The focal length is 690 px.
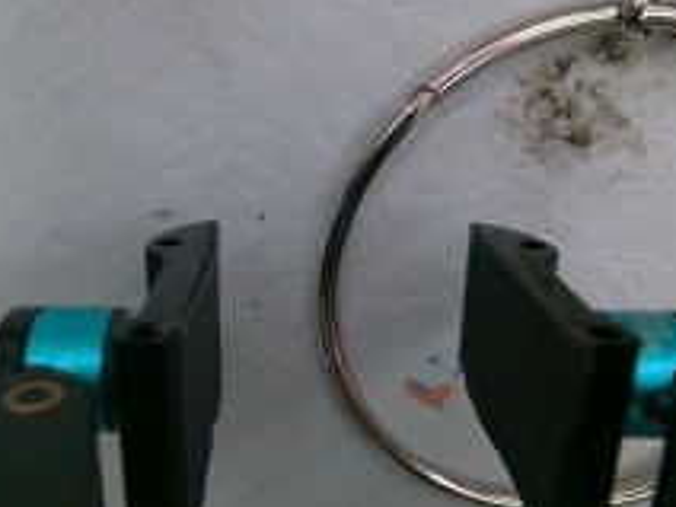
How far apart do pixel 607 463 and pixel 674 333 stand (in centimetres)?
1.8

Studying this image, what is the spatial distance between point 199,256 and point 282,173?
3.1 centimetres

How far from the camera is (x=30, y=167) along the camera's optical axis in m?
0.10

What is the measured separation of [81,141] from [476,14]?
63 millimetres

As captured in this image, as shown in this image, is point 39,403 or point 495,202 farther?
point 495,202

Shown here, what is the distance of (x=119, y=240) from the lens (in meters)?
0.11

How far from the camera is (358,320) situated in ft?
0.39

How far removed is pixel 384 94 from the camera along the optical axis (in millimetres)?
107

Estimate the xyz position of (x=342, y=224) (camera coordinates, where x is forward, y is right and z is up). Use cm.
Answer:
(11.1, 0.1, 0.5)

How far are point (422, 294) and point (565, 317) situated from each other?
0.05 m

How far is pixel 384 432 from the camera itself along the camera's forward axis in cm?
12.5

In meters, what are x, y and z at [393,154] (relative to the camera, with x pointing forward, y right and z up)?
(0.111, 0.009, 0.016)

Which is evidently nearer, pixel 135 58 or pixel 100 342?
pixel 100 342

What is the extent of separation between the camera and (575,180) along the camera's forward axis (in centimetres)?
11.5

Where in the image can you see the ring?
(352, 294)

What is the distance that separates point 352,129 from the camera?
0.11 metres

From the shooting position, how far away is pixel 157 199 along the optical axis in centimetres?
10.9
